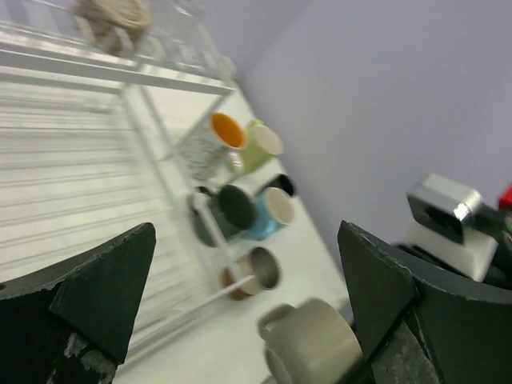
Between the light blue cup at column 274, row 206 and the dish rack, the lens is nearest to the dish rack.
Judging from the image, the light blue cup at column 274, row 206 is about 11 cm long.
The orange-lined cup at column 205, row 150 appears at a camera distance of 59 cm.
